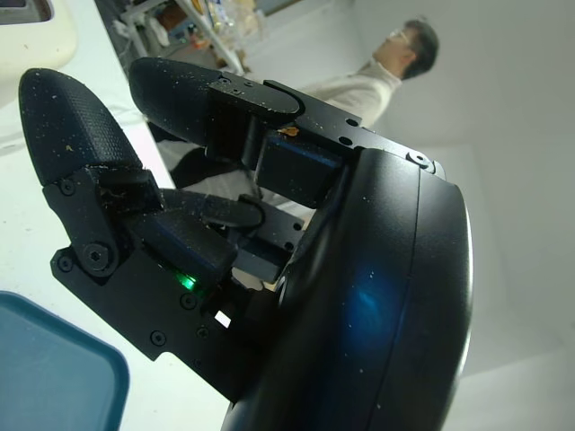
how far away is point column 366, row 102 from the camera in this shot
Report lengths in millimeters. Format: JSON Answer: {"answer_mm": 1111}
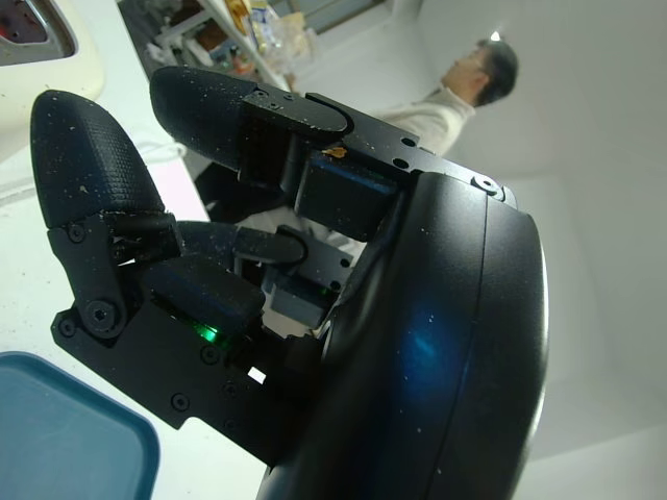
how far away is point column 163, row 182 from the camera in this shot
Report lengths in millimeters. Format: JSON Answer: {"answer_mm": 461}
